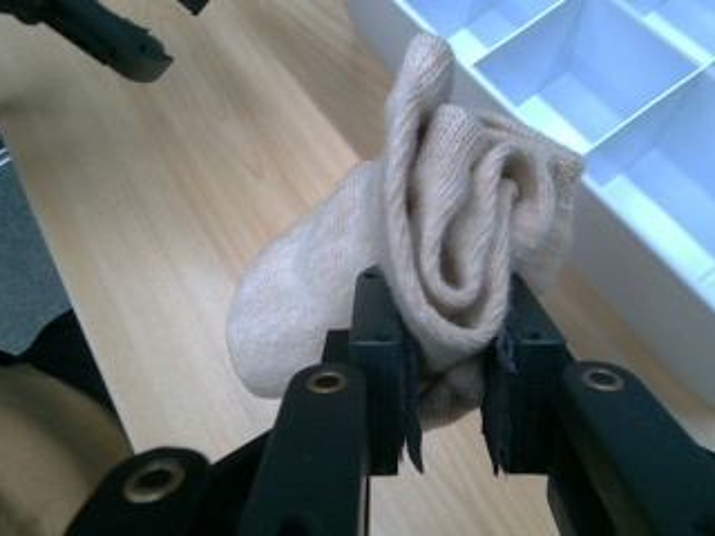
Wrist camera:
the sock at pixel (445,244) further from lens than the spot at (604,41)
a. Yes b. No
b.
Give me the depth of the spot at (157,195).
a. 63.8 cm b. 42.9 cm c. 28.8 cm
c.
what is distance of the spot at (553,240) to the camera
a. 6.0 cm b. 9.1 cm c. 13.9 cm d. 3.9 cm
b.
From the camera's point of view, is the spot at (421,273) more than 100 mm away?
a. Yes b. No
b.
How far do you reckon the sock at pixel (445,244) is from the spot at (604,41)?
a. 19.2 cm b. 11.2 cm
a.
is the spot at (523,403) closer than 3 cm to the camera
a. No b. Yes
a.
